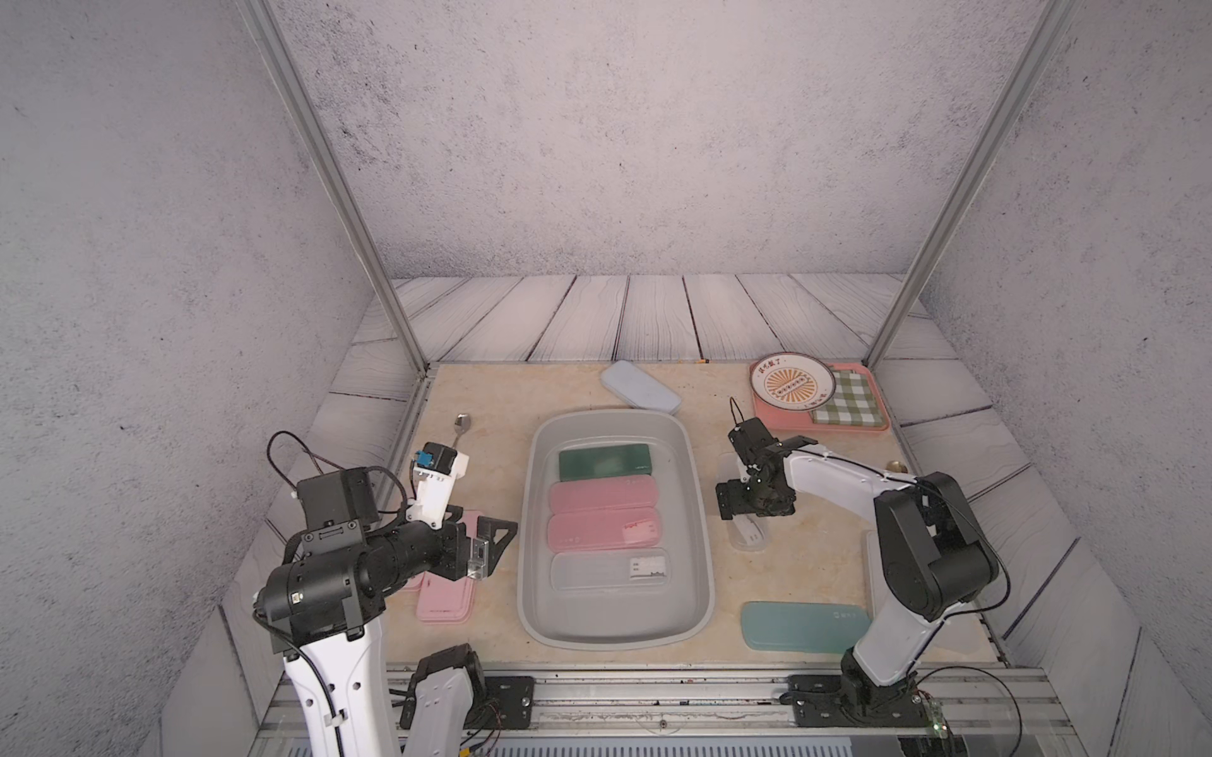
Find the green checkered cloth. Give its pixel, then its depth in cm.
(853, 401), 113.1 cm
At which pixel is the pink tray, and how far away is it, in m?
(856, 396), 1.149 m
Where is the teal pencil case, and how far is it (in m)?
(776, 626), 0.829 m
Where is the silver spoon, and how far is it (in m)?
(462, 421), 1.101 m
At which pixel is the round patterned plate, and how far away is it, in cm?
(784, 381), 117.8 cm
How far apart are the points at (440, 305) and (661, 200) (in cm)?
57.1
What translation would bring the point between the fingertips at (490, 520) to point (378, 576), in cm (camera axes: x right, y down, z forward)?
-4.0, -0.5, -21.2
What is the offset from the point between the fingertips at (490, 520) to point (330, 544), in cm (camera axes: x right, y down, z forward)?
-9.4, -2.8, -19.3
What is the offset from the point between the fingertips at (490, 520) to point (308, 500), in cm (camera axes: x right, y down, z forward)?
-11.7, -6.7, -18.8
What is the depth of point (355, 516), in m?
0.460
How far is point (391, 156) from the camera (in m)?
0.882
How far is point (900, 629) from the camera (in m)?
0.559
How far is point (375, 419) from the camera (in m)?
1.058
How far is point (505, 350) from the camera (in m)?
1.247
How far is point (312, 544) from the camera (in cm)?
43.5
